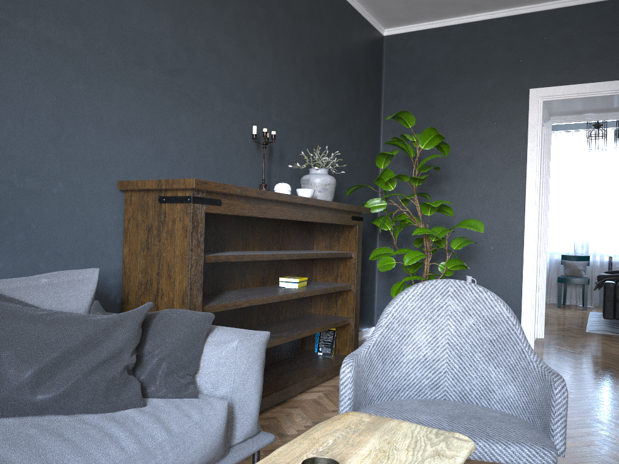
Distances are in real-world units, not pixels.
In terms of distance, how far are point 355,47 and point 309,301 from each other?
230 cm

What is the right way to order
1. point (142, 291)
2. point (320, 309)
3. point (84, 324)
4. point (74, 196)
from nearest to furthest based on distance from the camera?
point (84, 324) → point (74, 196) → point (142, 291) → point (320, 309)

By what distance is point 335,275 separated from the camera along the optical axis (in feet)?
13.0

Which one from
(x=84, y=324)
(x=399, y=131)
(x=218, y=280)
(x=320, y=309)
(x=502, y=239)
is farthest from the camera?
(x=399, y=131)

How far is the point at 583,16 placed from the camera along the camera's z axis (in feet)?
14.5

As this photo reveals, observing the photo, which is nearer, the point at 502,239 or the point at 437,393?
the point at 437,393

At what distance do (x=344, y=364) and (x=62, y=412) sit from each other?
2.66 ft

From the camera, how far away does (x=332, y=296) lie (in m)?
3.96

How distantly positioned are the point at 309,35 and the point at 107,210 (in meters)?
2.28

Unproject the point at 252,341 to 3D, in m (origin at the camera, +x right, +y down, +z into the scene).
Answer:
(-0.20, 0.36, 1.88)

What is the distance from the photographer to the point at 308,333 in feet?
10.8

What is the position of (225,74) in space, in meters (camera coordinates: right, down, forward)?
(-0.49, -0.97, 3.12)

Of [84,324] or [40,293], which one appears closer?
[84,324]

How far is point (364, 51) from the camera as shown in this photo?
4.87m

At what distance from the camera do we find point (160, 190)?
7.75ft

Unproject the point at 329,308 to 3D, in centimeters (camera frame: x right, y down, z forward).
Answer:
(15, 50, 397)

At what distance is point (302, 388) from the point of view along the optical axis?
3.18 meters

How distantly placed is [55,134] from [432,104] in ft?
12.1

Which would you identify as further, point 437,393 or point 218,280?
point 218,280

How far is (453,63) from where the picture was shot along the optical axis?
4.94 m

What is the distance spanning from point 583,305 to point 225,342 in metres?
7.98

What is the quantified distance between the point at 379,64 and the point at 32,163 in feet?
12.6

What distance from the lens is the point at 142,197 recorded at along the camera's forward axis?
241cm
